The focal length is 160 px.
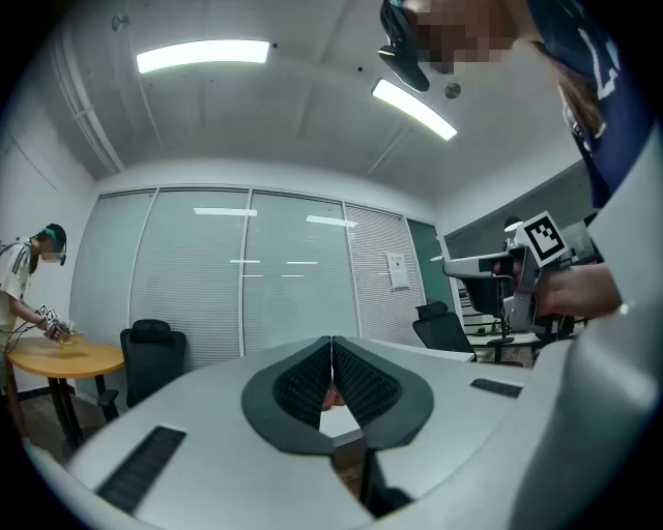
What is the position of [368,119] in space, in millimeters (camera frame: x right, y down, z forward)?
(590, -2244, 1928)

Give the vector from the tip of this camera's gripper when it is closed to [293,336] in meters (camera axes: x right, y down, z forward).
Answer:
(-0.334, 0.610, 1.169)

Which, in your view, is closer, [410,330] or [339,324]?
[339,324]

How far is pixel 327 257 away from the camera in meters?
1.62

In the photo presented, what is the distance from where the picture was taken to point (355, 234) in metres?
1.86

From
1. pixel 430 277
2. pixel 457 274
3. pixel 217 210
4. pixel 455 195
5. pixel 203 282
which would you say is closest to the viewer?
pixel 457 274

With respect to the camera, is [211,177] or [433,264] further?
[433,264]

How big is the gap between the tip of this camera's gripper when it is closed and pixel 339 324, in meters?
1.46

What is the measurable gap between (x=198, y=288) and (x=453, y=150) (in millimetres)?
4489

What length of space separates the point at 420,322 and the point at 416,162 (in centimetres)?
303.2

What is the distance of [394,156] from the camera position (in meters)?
2.34

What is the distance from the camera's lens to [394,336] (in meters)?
1.62

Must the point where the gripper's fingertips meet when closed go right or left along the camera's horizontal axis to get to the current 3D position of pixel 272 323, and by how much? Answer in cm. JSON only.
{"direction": "left", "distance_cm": 50.6}

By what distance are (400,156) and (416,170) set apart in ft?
1.92

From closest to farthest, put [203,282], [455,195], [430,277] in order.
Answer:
[203,282] → [430,277] → [455,195]

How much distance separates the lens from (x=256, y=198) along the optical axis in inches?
60.04

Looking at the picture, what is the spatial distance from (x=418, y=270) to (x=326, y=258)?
137.8 cm

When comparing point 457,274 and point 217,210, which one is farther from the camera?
point 217,210

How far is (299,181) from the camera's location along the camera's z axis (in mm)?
1783

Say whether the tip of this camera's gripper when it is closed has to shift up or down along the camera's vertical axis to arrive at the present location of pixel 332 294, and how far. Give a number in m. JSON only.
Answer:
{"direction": "down", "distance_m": 0.271}

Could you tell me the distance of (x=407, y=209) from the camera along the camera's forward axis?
246.2cm

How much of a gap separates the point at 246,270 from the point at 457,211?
11.310ft

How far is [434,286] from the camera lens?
217.2 cm

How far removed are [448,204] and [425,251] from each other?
122.0 centimetres

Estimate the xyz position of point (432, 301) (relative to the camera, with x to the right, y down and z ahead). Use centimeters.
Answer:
(150.8, 59.6, 204.8)

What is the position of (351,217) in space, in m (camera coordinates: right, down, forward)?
(0.264, -0.554, 1.921)

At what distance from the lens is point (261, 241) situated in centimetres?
142.0
